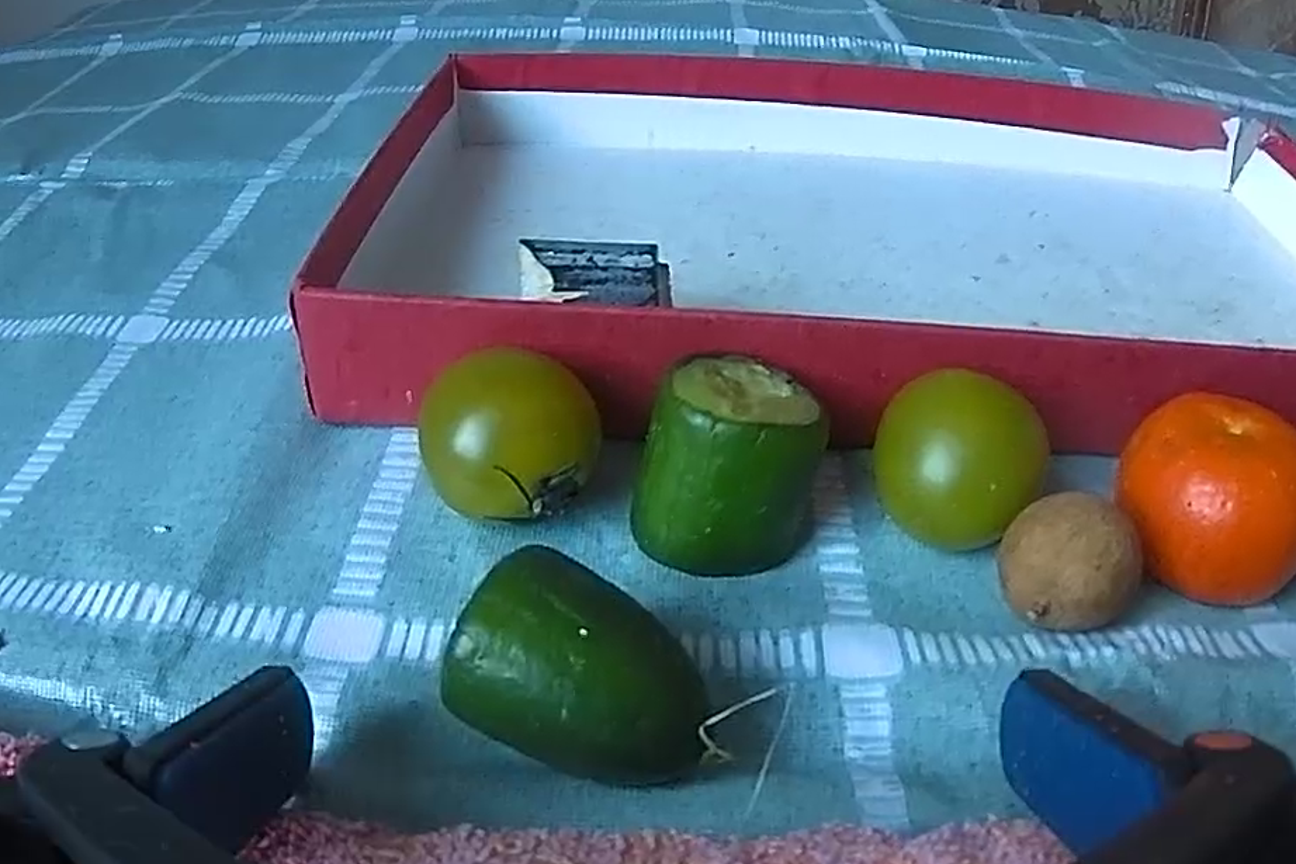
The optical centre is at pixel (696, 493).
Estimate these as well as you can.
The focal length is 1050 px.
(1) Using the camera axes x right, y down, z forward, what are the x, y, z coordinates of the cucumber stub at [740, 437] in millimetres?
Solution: (14, 2, 180)
